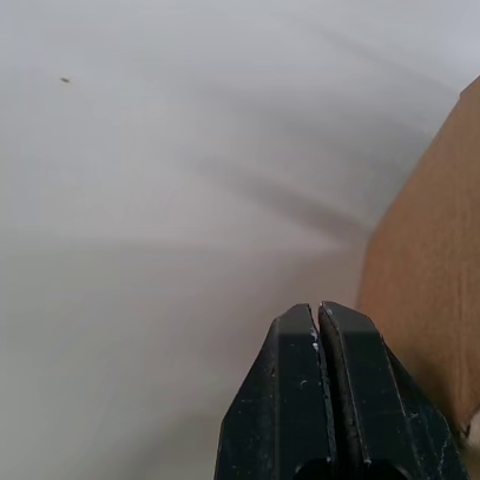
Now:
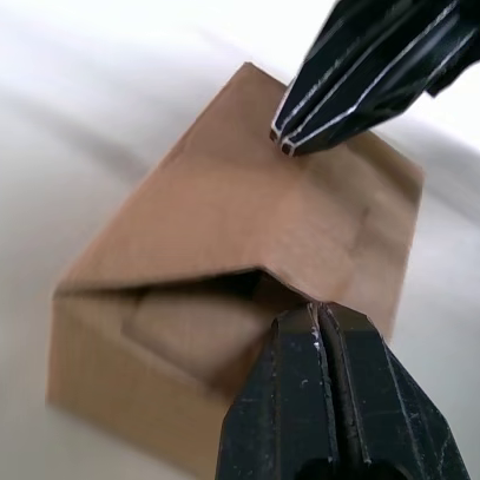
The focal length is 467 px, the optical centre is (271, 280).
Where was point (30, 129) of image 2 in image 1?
[192, 176]
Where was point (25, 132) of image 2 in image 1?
[189, 181]
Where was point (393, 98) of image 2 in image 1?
moved
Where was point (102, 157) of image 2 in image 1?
[274, 199]
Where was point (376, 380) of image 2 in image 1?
on the gripper
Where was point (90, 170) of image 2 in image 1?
[269, 218]
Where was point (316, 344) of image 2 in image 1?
on the gripper
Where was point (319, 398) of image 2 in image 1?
on the gripper
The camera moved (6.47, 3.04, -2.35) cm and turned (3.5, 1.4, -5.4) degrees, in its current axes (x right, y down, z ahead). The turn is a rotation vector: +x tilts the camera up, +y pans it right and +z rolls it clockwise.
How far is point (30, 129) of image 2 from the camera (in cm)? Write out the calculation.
Match in image 1: (192, 176)
Lens distortion: small
Corrected for the turn = (192, 176) rotated by (-3.5, -1.4, 5.4) degrees = (190, 198)
Disparity in x = 190 − 30 = 160 px
Pixels from centre = 190 − 271 = -81 px
Depth = (focal length × move right − pixels from centre × move ahead) / disparity = (467 × 6.47 − (-81) × (-2.35)) / 160 = (3021.49 − 190.35) / 160 = 2831.14 / 160 = 17.7 cm
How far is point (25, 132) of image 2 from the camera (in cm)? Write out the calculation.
Match in image 1: (189, 181)
Lens distortion: small
Corrected for the turn = (189, 181) rotated by (-3.5, -1.4, 5.4) degrees = (187, 202)
Disparity in x = 187 − 25 = 162 px
Pixels from centre = 187 − 271 = -84 px
Depth = (focal length × move right − pixels from centre × move ahead) / disparity = (467 × 6.47 − (-84) × (-2.35)) / 162 = (3021.49 − 197.4) / 162 = 2824.09 / 162 = 17.4 cm
